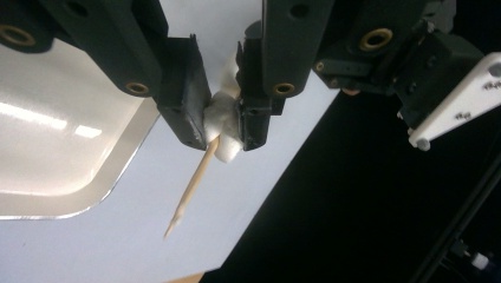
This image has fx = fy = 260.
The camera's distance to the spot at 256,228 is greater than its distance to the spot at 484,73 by 37.8 inches.
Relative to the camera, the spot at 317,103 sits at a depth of 17.7 inches.
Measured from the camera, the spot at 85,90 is 6.8 inches away.
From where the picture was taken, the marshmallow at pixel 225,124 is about 3.9 inches away.
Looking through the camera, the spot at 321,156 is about 41.0 inches away.
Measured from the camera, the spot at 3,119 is 5.9 inches away.
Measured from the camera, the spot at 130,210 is 10.2 inches away.
